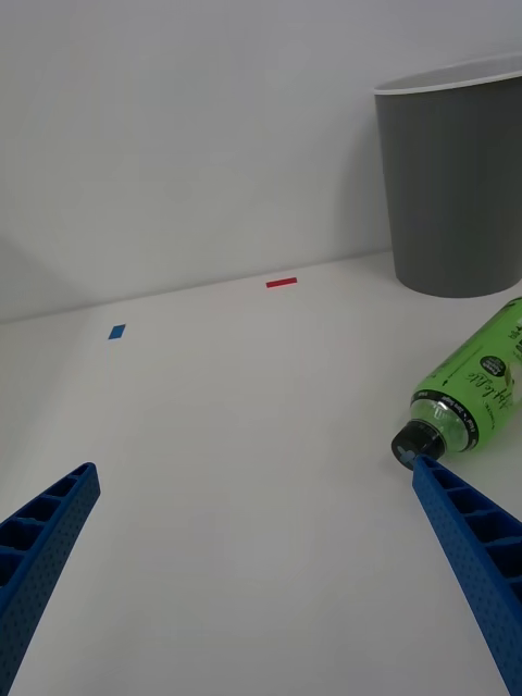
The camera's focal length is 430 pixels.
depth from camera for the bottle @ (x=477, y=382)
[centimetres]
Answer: That's 30.5 cm.
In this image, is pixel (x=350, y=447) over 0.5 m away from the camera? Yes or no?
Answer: no
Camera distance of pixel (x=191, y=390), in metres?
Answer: I'd estimate 0.459 m.
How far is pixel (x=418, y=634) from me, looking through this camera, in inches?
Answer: I'd say 9.2 in.
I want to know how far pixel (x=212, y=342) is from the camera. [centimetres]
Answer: Estimated at 53.8 cm.
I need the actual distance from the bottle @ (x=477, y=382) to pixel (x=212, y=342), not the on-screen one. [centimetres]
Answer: Around 32.0 cm.
